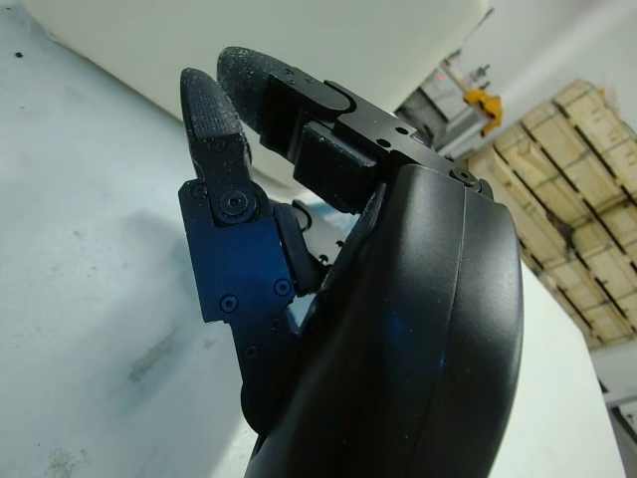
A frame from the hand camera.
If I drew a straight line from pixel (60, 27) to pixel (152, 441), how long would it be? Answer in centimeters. 20.3cm
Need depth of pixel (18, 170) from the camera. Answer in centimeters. 11.9cm
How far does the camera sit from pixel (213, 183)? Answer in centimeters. 7.5cm
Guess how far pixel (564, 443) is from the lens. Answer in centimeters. 31.1cm
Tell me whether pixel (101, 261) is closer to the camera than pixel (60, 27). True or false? True
